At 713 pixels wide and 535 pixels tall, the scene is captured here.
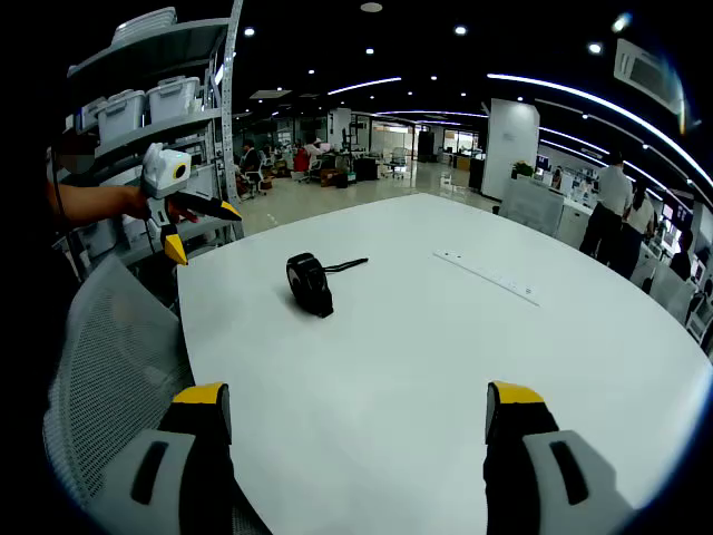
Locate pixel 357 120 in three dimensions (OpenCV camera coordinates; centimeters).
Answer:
(-11.0, -439.0, 566.0)

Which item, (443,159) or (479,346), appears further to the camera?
(443,159)

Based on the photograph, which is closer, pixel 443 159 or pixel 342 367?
pixel 342 367

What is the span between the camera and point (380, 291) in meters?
0.45

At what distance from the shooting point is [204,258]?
56.1 cm

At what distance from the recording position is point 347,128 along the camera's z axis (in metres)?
5.57

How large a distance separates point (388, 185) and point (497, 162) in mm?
2725

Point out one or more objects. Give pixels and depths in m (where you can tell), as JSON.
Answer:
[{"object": "tape measure", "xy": [310, 283], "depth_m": 0.365}, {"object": "mesh chair", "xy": [106, 368]}]

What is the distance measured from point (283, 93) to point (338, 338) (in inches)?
244.02

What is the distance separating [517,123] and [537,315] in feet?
19.30

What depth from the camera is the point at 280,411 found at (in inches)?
9.27

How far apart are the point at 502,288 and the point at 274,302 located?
48.0cm

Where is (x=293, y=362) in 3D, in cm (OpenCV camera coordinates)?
(-9.3, 12.1, 30.2)

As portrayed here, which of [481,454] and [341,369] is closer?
[481,454]

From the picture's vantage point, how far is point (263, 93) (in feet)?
12.90

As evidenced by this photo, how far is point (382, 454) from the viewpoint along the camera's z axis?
0.646 ft

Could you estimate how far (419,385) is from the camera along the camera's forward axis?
0.900 feet

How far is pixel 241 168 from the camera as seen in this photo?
3.96m
